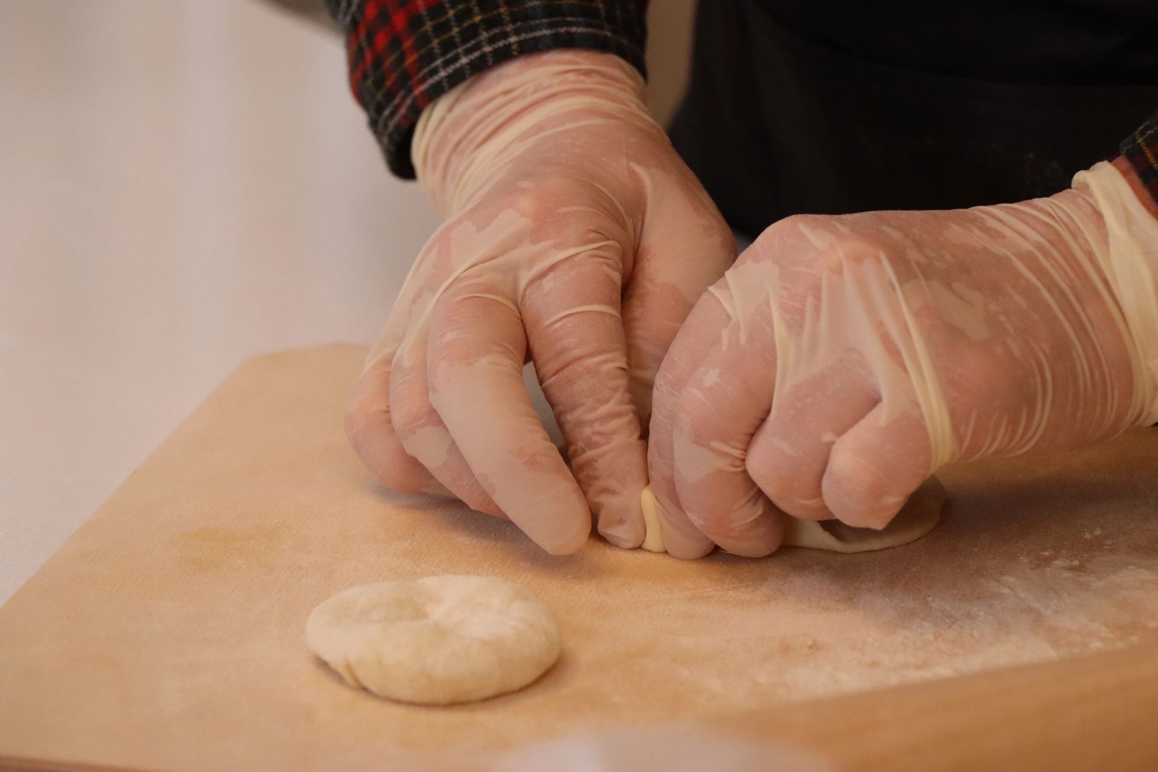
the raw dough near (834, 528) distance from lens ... 58 cm
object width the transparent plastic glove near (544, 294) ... 10 cm
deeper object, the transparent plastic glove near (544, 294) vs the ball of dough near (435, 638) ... The transparent plastic glove
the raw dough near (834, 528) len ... 10 cm
